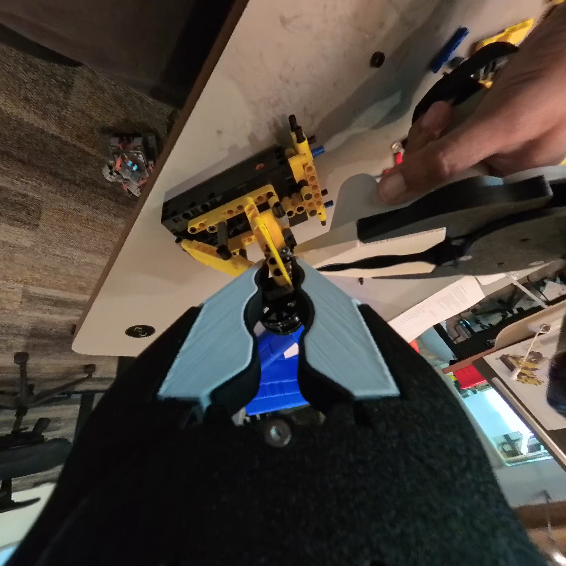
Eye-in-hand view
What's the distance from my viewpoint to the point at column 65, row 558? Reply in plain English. The point at column 65, row 558 appears at a camera distance of 1.5 inches.
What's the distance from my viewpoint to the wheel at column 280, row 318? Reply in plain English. The wheel at column 280, row 318 appears at a camera distance of 5.5 inches.
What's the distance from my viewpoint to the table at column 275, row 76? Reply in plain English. The table at column 275, row 76 appears at a camera distance of 5.8 inches.
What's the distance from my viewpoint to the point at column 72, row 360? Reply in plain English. The point at column 72, row 360 appears at a camera distance of 63.7 inches.
